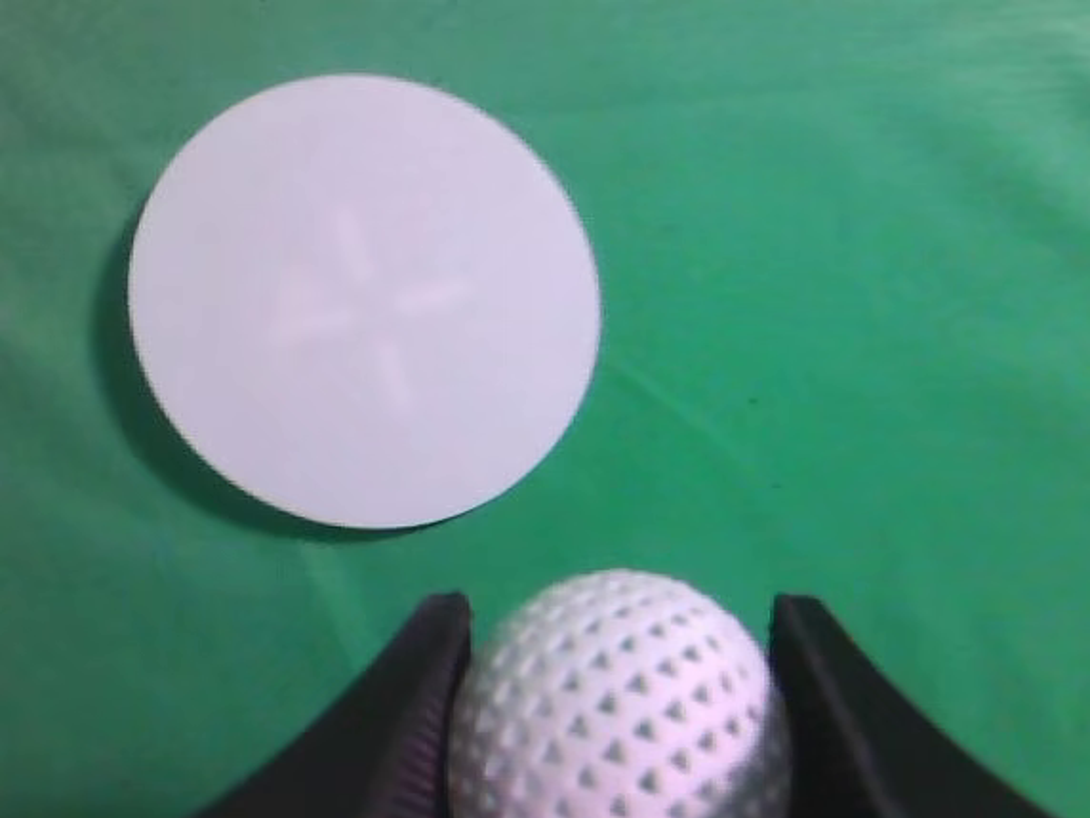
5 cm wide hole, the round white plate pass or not no
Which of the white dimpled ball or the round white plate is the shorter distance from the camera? the white dimpled ball
